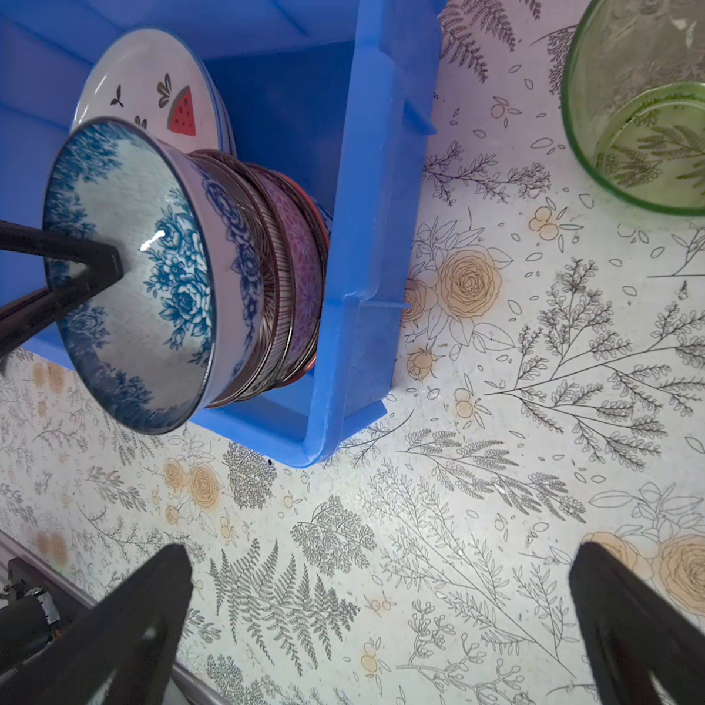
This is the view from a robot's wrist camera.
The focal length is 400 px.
What move in the gripper's own frame would carry the fingertips to the bright blue rectangular plastic bin at [322, 69]? Roughly is fine.
=> left 1 inch / up 5 inches / forward 10 inches
What is the forward (approach-axis) distance from the jaw tips to the blue-white bowl at [158, 341]? Roughly is fine.
=> ~5 inches
Left or right of the claw is the blue-white bowl at [158, 341]?
=> left
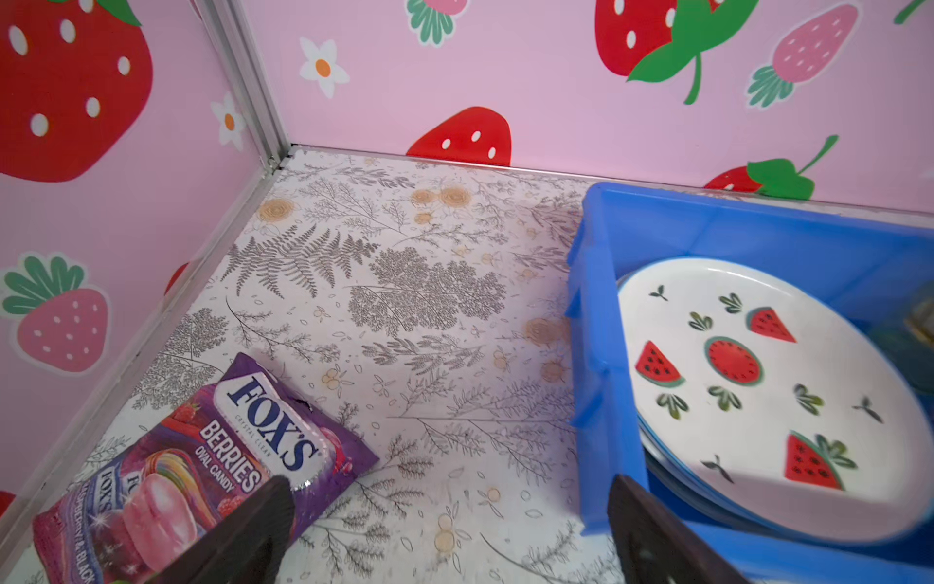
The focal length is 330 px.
What is the forward (approach-axis) distance from the jaw tips to the purple candy bag at [244, 432]? Roughly is fine.
=> ~4 inches
Left or right of the claw is the purple candy bag at [244, 432]?
=> left
